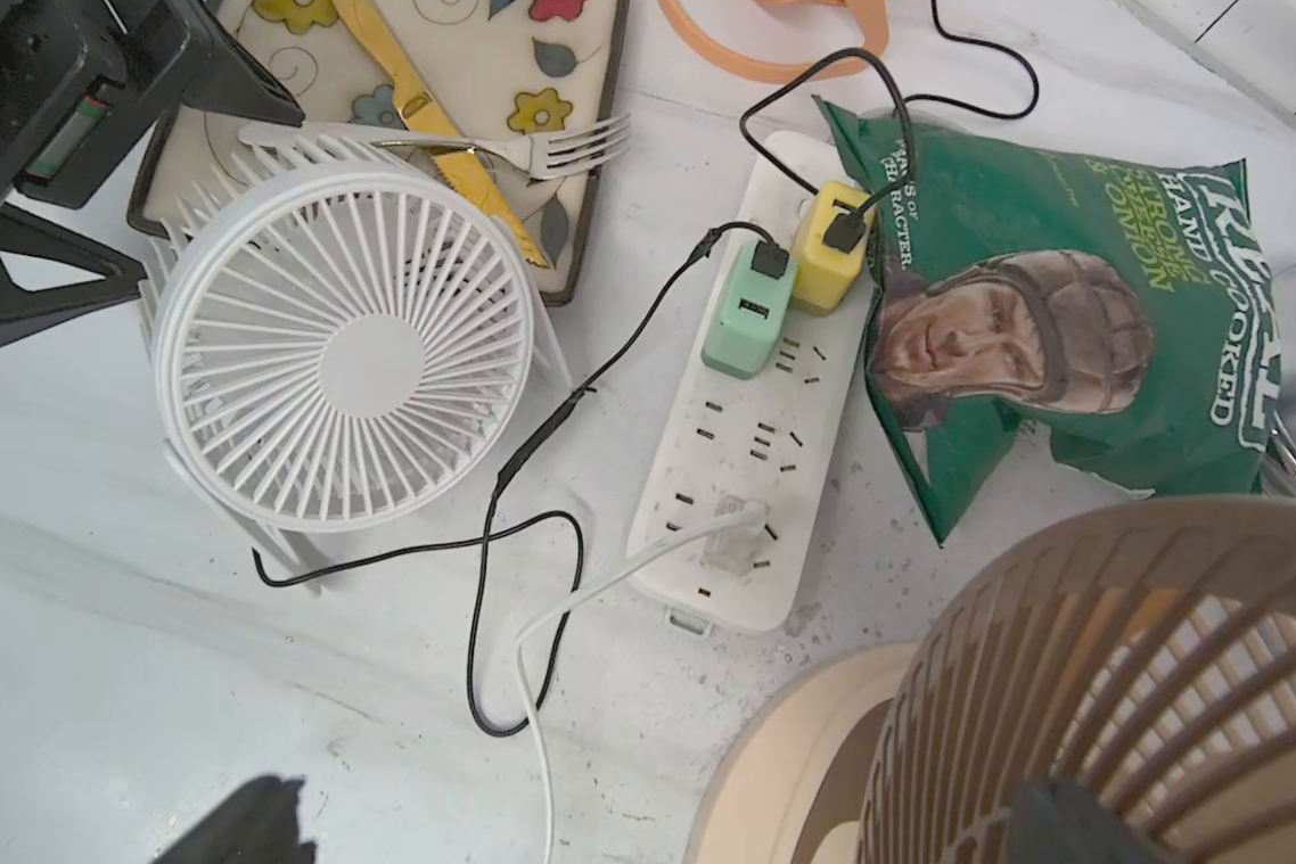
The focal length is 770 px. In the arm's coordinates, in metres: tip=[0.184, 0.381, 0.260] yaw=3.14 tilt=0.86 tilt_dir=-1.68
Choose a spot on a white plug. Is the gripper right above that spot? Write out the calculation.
White plug: pixel (737, 542)
Where the gripper would land: (608, 750)
Error right in the image ≈ 0.050 m
Error up in the image ≈ 0.076 m
Image right, in the arm's axes = (cos(yaw), sin(yaw)) = (cos(3.14), sin(3.14)) = (-1.000, 0.002)
Image up, in the arm's axes = (-sin(yaw), cos(yaw)) = (-0.002, -1.000)
Move = error right * image right + error up * image up = 0.050 * (-1.000, 0.002) + 0.076 * (-0.002, -1.000) = (-0.050, -0.076) m
New position = tip + move = (0.184, 0.381) + (-0.050, -0.076) = (0.134, 0.305) m
Distance to move = sqrt((-0.050)^2 + (-0.076)^2) = 0.091 m
Lined up (within 0.02 m)? 0.091 >= 0.02, so no
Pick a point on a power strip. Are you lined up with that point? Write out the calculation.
Power strip: pixel (736, 455)
Where the gripper would land: (608, 750)
Error right in the image ≈ 0.051 m
Error up in the image ≈ 0.113 m
Image right, in the arm's axes = (cos(yaw), sin(yaw)) = (cos(3.14), sin(3.14)) = (-1.000, 0.002)
Image up, in the arm's axes = (-sin(yaw), cos(yaw)) = (-0.002, -1.000)
Move = error right * image right + error up * image up = 0.051 * (-1.000, 0.002) + 0.113 * (-0.002, -1.000) = (-0.051, -0.113) m
New position = tip + move = (0.184, 0.381) + (-0.051, -0.113) = (0.133, 0.268) m
Distance to move = sqrt((-0.051)^2 + (-0.113)^2) = 0.124 m
Lined up (within 0.02 m)? 0.124 >= 0.02, so no
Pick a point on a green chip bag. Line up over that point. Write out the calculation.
Green chip bag: pixel (1052, 311)
Where the gripper would land: (608, 750)
Error right in the image ≈ 0.173 m
Error up in the image ≈ 0.157 m
Image right, in the arm's axes = (cos(yaw), sin(yaw)) = (cos(3.14), sin(3.14)) = (-1.000, 0.002)
Image up, in the arm's axes = (-sin(yaw), cos(yaw)) = (-0.002, -1.000)
Move = error right * image right + error up * image up = 0.173 * (-1.000, 0.002) + 0.157 * (-0.002, -1.000) = (-0.173, -0.157) m
New position = tip + move = (0.184, 0.381) + (-0.173, -0.157) = (0.011, 0.224) m
Distance to move = sqrt((-0.173)^2 + (-0.157)^2) = 0.234 m
Lined up already (within 0.02 m)? 0.234 >= 0.02, so no
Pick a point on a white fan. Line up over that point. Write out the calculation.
White fan: pixel (342, 347)
Where the gripper would land: (608, 750)
Error right in the image ≈ -0.099 m
Error up in the image ≈ 0.120 m
Image right, in the arm's axes = (cos(yaw), sin(yaw)) = (cos(3.14), sin(3.14)) = (-1.000, 0.002)
Image up, in the arm's axes = (-sin(yaw), cos(yaw)) = (-0.002, -1.000)
Move = error right * image right + error up * image up = -0.099 * (-1.000, 0.002) + 0.120 * (-0.002, -1.000) = (0.099, -0.120) m
New position = tip + move = (0.184, 0.381) + (0.099, -0.120) = (0.283, 0.261) m
Distance to move = sqrt(0.099^2 + (-0.120)^2) = 0.156 m
Lined up already (within 0.02 m)? 0.156 >= 0.02, so no
